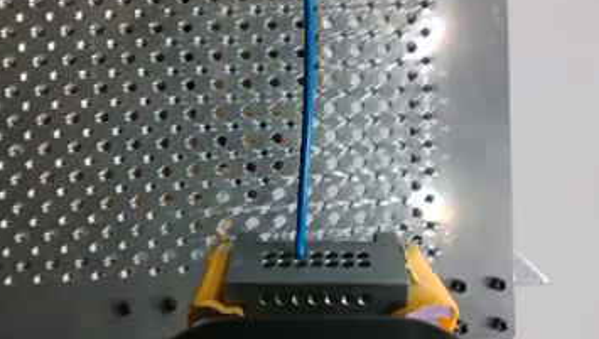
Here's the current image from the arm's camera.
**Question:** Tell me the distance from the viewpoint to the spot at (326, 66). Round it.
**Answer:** 37 centimetres.

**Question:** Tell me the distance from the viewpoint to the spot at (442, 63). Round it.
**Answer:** 37 centimetres.

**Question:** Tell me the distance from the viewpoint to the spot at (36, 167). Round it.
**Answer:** 36 centimetres.

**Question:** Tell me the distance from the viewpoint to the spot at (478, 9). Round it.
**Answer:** 37 centimetres.

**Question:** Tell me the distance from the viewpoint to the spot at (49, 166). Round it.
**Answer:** 36 centimetres.

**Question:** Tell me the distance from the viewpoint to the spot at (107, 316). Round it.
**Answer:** 36 centimetres.

